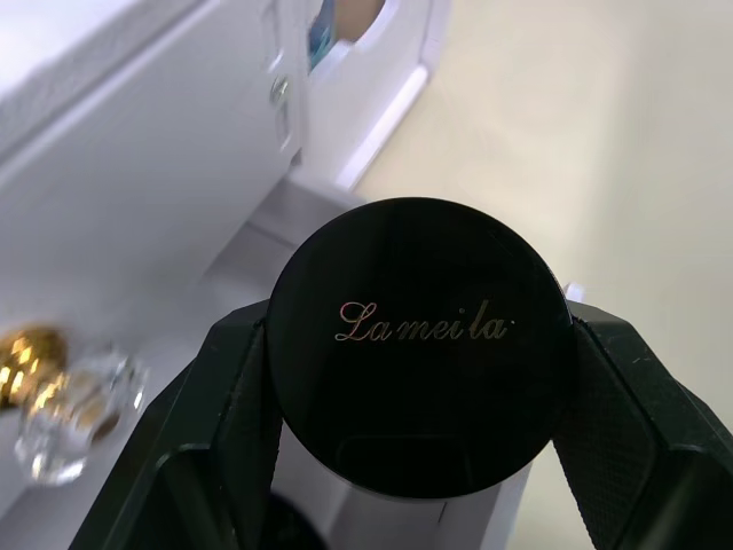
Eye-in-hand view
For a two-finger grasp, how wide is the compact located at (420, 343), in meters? approx. 0.051 m
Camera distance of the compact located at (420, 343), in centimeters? approx. 7.4 cm
